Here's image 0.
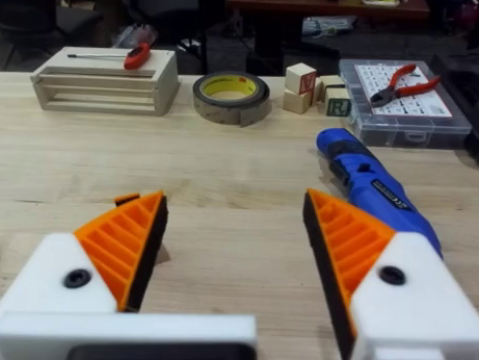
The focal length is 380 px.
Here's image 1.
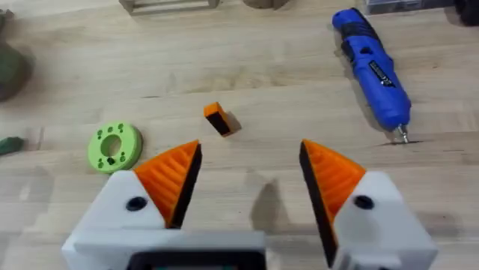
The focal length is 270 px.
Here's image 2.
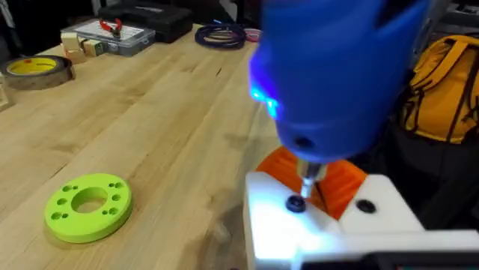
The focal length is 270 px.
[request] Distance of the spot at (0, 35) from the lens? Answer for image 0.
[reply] Around 2.668 metres.
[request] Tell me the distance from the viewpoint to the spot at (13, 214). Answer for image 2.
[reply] Somewhere near 0.310 metres.
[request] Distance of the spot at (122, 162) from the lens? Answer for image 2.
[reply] Somewhere near 0.390 metres.
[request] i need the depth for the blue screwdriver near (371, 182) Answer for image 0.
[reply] I'd estimate 0.374 metres.
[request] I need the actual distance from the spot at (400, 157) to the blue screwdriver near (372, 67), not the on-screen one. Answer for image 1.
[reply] Around 0.129 metres.
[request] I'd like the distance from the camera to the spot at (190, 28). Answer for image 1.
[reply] 0.522 metres from the camera.
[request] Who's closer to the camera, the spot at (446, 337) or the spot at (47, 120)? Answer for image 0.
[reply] I'd say the spot at (446, 337).
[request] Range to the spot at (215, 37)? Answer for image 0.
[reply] About 3.150 metres.
